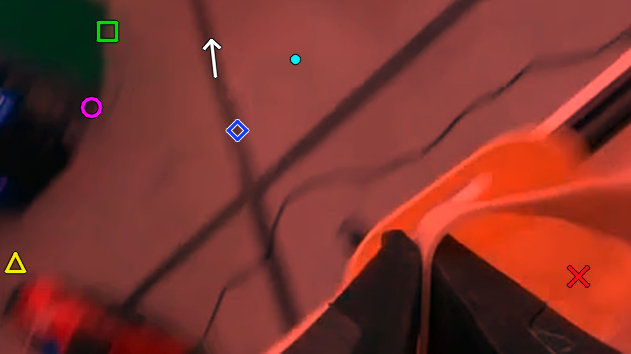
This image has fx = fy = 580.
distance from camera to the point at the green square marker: 3.22 m
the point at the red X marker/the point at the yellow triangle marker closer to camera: the point at the red X marker
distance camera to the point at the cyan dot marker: 2.03 m
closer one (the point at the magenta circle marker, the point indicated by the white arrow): the point indicated by the white arrow
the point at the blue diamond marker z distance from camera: 2.08 m
